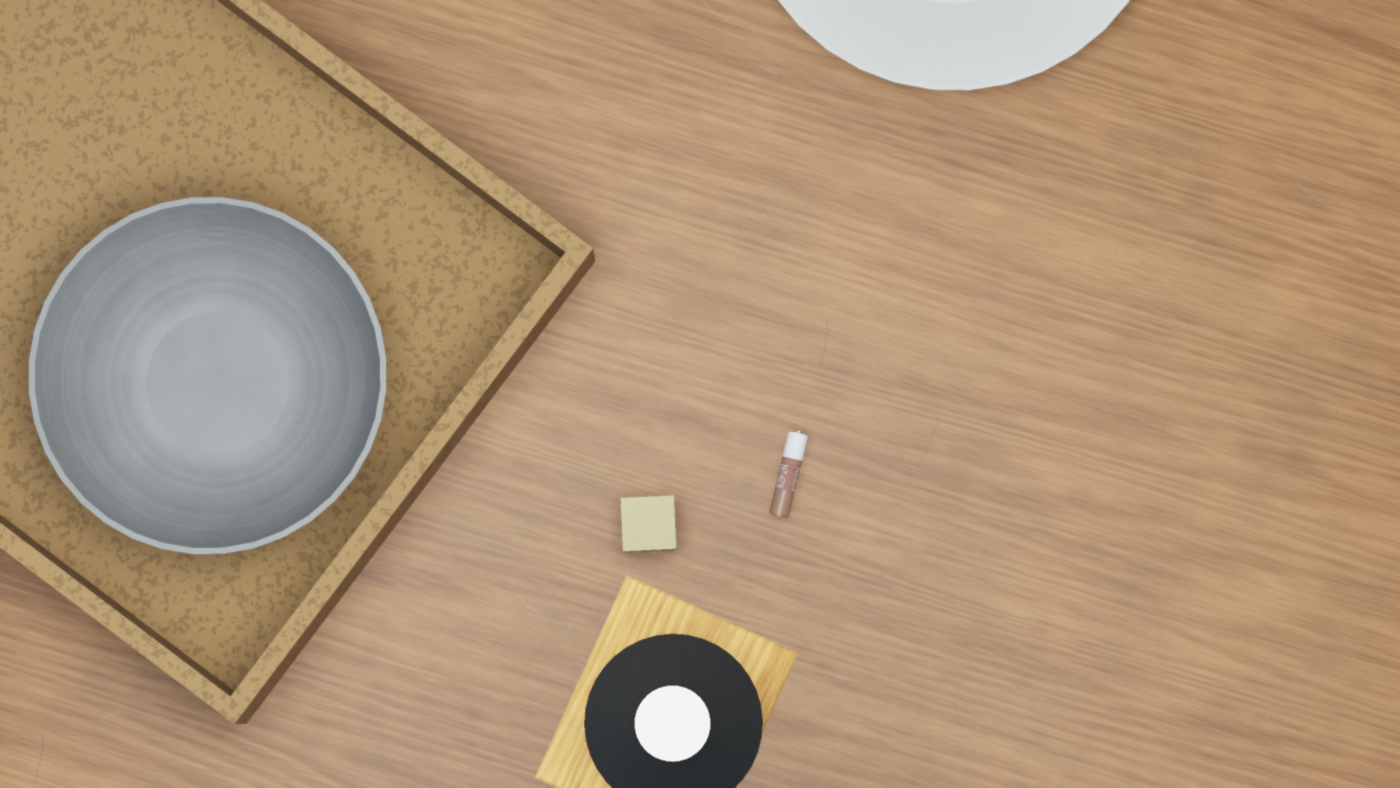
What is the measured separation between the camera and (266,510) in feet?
8.88

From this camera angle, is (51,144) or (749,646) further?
(51,144)

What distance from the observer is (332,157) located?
274.7cm

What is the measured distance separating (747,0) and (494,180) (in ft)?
0.59

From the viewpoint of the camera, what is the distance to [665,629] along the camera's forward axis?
2.43 meters

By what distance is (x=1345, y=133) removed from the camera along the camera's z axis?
2752mm

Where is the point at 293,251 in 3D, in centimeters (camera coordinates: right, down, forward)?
(-20.8, -7.3, 270.8)

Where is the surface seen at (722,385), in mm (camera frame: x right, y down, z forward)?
(12, -4, 2743)

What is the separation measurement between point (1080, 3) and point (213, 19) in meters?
0.45

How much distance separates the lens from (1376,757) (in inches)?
107.57

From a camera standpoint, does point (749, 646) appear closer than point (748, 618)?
Yes

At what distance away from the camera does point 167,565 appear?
2.73m

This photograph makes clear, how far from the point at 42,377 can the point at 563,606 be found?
293 millimetres

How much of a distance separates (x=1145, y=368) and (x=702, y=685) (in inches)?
23.80

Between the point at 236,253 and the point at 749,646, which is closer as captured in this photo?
the point at 749,646

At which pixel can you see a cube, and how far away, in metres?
(648, 524), 2.712 metres

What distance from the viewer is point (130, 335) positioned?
273.3 centimetres

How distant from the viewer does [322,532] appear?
2.73 meters

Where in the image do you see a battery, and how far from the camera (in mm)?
(788, 474), 2730 mm
